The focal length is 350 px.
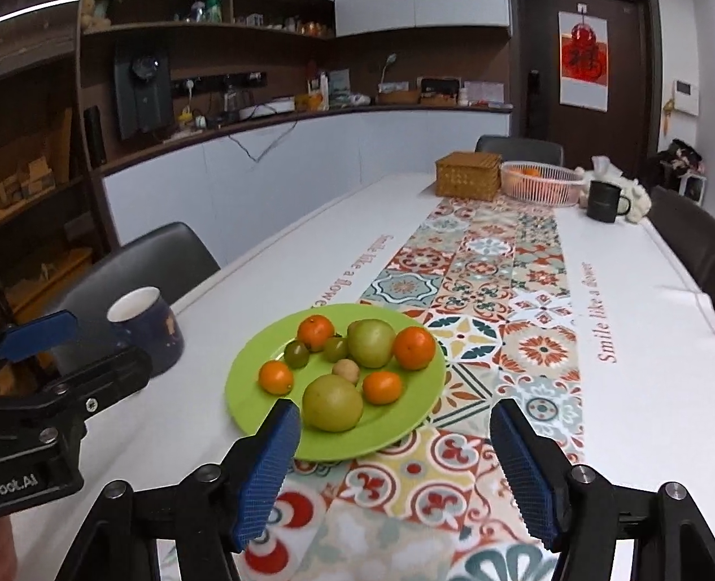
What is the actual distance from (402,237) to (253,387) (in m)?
0.43

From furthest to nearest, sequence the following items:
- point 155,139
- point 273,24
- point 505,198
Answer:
point 273,24, point 155,139, point 505,198

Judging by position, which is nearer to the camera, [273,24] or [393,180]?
[393,180]

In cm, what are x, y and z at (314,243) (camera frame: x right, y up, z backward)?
(-8.6, 9.2, -68.1)

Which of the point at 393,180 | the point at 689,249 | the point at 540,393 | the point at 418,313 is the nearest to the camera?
the point at 540,393

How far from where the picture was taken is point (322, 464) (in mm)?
265

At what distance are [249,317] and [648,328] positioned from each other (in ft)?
1.84

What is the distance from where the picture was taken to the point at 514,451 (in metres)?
0.09

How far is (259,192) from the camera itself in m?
1.35

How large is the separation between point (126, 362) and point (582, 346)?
428 mm

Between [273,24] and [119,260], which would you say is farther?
[273,24]

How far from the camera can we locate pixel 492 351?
0.36m

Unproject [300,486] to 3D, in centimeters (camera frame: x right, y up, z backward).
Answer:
(-5.0, -15.7, -24.8)

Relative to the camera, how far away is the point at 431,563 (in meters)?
0.18

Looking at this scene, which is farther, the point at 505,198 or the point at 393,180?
the point at 393,180

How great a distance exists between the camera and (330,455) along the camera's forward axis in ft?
0.82

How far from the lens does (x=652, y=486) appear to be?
17.7 cm

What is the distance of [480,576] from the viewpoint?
163 mm

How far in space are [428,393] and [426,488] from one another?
8.9cm

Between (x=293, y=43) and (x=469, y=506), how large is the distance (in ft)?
7.80

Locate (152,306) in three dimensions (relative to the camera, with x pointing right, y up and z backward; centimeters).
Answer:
(-24.2, -1.5, -35.8)

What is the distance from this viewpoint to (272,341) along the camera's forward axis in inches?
15.46

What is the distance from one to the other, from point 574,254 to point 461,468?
1.625 ft
